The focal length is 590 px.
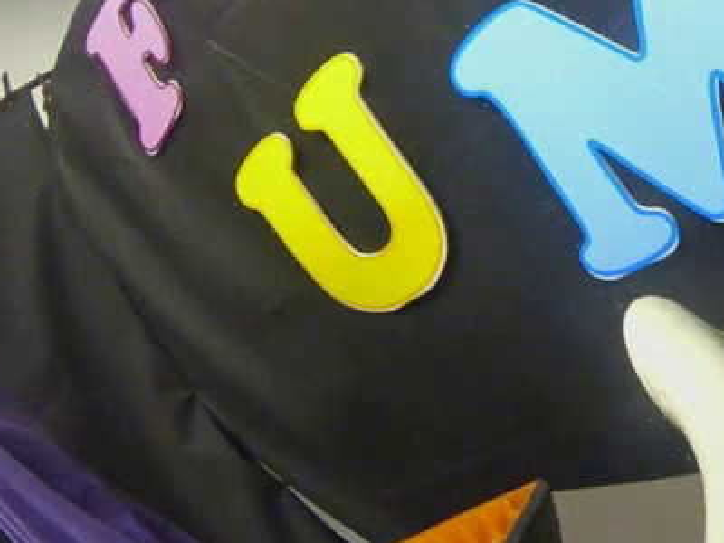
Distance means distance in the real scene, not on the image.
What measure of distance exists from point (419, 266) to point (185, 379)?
0.61 metres

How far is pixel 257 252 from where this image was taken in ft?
2.75

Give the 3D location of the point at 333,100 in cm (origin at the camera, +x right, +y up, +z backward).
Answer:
(-4.4, 20.8, -64.5)

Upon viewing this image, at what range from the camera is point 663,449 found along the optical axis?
58.1 centimetres

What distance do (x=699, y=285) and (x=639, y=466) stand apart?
29.7 centimetres

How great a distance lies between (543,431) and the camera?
0.67 meters

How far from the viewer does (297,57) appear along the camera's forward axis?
65.7 cm

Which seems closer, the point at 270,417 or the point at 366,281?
the point at 366,281

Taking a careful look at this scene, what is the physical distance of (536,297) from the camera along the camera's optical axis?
1.934ft

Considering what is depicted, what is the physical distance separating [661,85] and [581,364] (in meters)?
0.34

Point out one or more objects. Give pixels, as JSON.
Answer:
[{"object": "purple clothes", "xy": [33, 484]}]

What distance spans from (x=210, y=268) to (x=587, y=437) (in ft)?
2.00

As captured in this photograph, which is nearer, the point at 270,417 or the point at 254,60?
the point at 254,60

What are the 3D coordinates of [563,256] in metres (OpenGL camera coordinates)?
(0.194, 0.017, -0.546)

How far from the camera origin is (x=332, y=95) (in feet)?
2.11

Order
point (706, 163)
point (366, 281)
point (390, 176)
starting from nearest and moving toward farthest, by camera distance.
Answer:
1. point (706, 163)
2. point (390, 176)
3. point (366, 281)

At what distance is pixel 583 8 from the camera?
1.367 ft

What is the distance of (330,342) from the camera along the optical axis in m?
0.81
